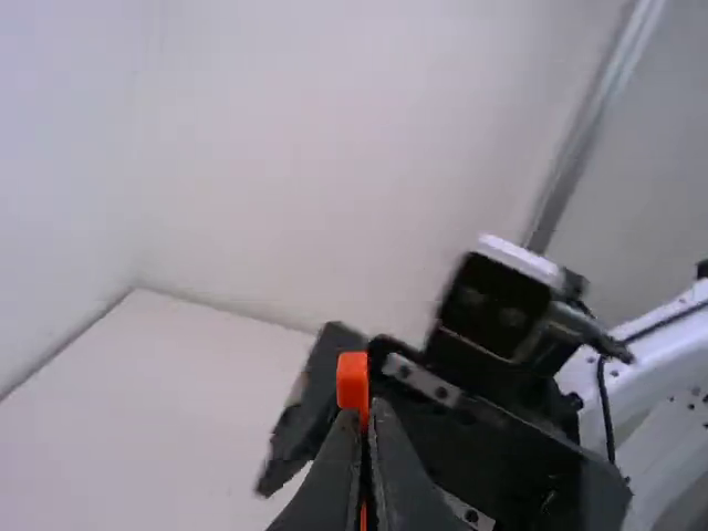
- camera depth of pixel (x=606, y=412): 12 inches
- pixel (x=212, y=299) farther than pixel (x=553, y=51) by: 7 inches
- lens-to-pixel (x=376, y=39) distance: 30 inches
